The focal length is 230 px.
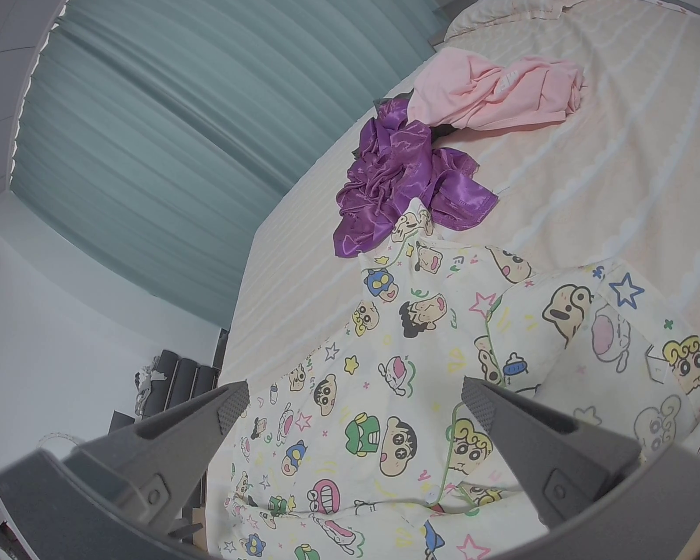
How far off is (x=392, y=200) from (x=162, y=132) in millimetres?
1610

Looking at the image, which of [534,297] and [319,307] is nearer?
[534,297]

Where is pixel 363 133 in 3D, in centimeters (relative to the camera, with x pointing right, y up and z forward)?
(2.8, 30.6, 42.1)

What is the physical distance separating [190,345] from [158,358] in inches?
12.97

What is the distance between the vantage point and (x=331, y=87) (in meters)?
1.078

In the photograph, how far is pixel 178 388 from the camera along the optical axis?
1.481 m

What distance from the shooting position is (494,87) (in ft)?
0.785

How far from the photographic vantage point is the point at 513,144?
0.820 feet

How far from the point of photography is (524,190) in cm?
21.5

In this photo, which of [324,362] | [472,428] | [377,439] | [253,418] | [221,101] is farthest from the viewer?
[221,101]

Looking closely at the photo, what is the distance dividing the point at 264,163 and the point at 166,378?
182.4 cm

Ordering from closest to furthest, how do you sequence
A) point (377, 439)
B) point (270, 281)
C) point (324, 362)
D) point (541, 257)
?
1. point (541, 257)
2. point (377, 439)
3. point (324, 362)
4. point (270, 281)

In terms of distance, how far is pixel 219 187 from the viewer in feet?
4.409

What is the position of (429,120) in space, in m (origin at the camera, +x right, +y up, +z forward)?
(0.136, 0.271, 0.324)

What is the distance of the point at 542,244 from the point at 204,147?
1671 millimetres

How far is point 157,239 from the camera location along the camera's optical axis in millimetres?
1463

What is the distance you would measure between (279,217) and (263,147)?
596 mm

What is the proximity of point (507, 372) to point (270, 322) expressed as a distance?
49.2 centimetres

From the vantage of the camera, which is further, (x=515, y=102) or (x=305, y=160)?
(x=305, y=160)

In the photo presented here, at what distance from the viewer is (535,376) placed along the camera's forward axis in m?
0.132

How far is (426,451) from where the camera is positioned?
158mm

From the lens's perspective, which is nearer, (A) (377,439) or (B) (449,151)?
(A) (377,439)

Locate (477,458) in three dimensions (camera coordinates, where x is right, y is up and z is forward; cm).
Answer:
(9.6, -13.6, 13.1)
